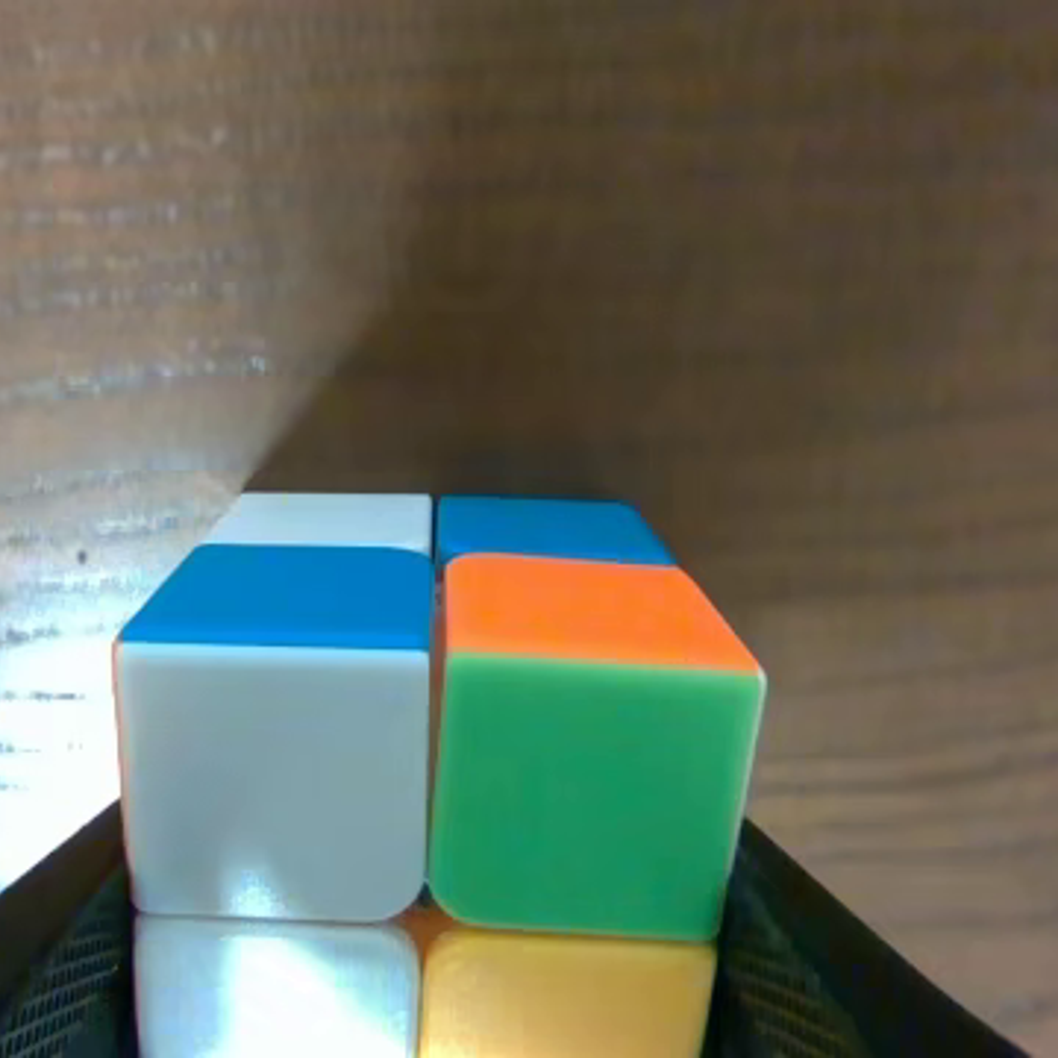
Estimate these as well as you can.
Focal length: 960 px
> how wide would u say the cube at column 601, row 674 is
0.9in, roughly.
> Tell me how far into the scene the cube at column 601, row 674 sits, measured from the camera.
Close to 2.8in.
